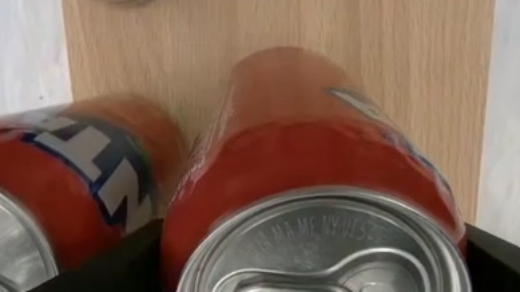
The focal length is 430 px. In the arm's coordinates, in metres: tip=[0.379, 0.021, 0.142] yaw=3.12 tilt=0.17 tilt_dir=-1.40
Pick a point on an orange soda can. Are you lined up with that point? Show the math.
Orange soda can: at (312, 265)
Where the gripper would land: (294, 237)
Offset right in the image ≈ 0.001 m
Offset up in the image ≈ 0.007 m, ignoring height (the point only appears below the landing spot because of the viewpoint)
Image right, in the arm's axes = (cos(yaw), sin(yaw)) = (cos(3.12), sin(3.12)) = (-1.000, 0.022)
Image up, in the arm's axes = (-sin(yaw), cos(yaw)) = (-0.022, -1.000)
Move = offset right × image right + offset up × image up = 0.001 × (-1.000, 0.022) + 0.007 × (-0.022, -1.000) = (-0.001, -0.007) m
Goal = tip + move = (0.379, 0.021) + (-0.001, -0.007) = (0.378, 0.014) m
Length of the move = √((-0.001)² + (-0.007)²) = 0.007 m
Lined up (within 0.02 m)? 0.007 < 0.02, so yes
